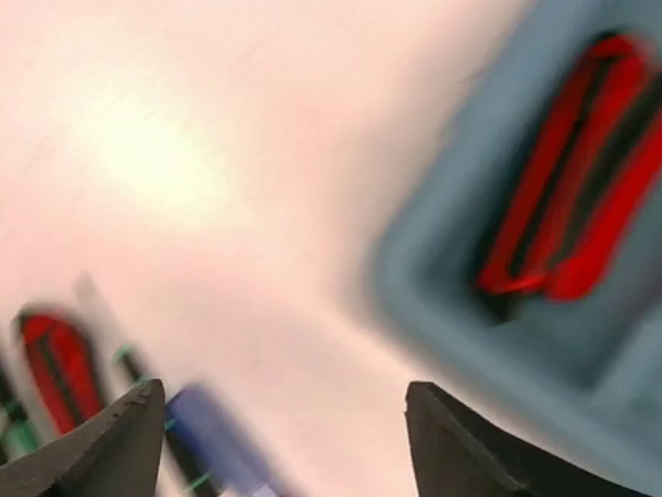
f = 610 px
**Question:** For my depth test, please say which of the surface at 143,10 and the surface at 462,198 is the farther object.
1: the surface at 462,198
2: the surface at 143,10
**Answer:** 2

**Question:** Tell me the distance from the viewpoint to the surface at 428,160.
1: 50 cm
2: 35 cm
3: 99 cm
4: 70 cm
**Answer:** 2

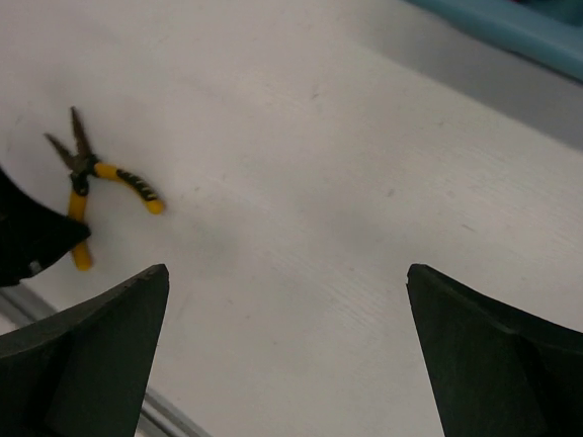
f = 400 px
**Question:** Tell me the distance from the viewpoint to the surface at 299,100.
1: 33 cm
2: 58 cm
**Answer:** 1

